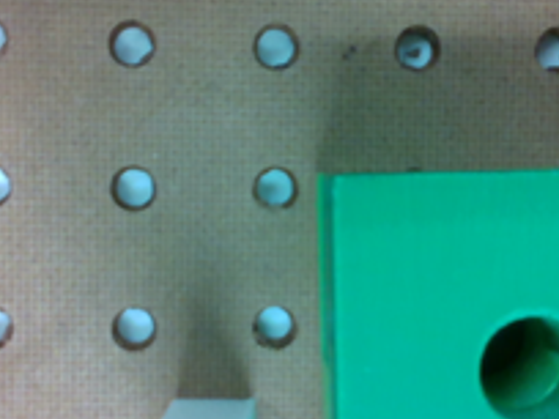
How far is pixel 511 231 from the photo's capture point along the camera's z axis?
0.402 ft

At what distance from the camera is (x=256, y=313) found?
0.153 m

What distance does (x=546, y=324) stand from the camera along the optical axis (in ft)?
0.439

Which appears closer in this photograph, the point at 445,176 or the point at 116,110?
the point at 445,176

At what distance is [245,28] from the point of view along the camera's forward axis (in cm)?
14.9

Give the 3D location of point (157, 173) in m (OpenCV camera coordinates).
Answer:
(-0.022, -0.006, 0.151)

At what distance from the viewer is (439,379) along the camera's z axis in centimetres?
12.4

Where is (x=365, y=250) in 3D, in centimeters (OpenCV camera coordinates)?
(1.3, 0.6, 12.2)

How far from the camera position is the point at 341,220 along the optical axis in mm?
122

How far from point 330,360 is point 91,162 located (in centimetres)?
5.5

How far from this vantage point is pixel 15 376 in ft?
0.499

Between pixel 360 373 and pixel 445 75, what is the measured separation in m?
0.059

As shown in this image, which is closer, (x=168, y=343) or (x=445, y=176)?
(x=445, y=176)

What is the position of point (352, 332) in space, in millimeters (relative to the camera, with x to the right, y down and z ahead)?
(11, 18, 123)

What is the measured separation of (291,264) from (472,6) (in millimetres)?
57

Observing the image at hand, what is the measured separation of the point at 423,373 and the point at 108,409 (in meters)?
0.061

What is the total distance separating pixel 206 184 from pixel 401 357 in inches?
1.94

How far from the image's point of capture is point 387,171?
152mm

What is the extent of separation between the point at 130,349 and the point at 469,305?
6.4cm

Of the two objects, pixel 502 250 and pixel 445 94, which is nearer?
pixel 502 250

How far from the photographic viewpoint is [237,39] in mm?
149
